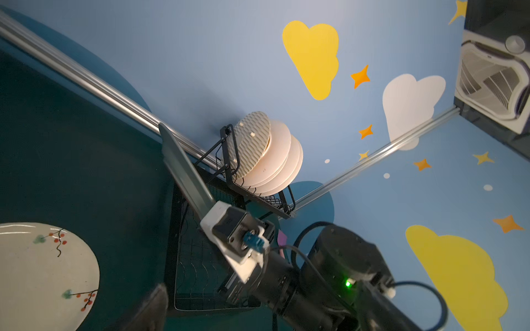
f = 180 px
How far away from the fingertips is the cream plate @ (48, 262)?
A. 77.2 centimetres B. 41.4 centimetres C. 22.2 centimetres
Answer: B
